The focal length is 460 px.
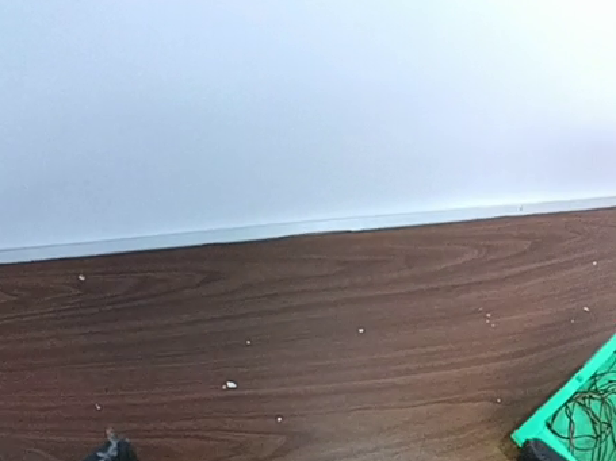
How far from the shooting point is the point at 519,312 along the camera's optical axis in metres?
0.465

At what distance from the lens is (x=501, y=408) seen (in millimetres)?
387

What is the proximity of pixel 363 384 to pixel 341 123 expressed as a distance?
0.862ft

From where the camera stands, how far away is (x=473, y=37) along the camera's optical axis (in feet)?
1.355

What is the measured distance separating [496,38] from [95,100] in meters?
0.406

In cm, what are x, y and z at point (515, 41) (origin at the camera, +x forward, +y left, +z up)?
(42.1, -21.9, 20.2)

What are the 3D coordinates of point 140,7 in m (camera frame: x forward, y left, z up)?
(0.340, 0.144, 0.190)

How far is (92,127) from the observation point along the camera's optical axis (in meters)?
0.414

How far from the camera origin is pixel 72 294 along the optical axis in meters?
0.452

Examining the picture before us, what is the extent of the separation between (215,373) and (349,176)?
0.263m

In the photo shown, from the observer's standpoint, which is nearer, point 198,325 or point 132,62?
point 132,62

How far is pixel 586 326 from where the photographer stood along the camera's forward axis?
1.484ft

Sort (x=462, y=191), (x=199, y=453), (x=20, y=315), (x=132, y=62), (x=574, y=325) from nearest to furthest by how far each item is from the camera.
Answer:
(x=199, y=453) < (x=132, y=62) < (x=20, y=315) < (x=574, y=325) < (x=462, y=191)

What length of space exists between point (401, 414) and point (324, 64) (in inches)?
13.13

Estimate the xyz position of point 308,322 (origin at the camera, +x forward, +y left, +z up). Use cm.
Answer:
(44.9, 0.0, -9.2)

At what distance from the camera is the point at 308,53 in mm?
404

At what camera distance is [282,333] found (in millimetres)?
439

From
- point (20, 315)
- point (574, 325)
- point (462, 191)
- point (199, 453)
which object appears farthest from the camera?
point (462, 191)

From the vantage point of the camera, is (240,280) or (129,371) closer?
(129,371)

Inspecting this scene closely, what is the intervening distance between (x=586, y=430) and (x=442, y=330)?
0.187 meters

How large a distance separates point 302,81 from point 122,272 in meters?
0.282

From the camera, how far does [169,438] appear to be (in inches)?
14.01

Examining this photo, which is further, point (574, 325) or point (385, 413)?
point (574, 325)
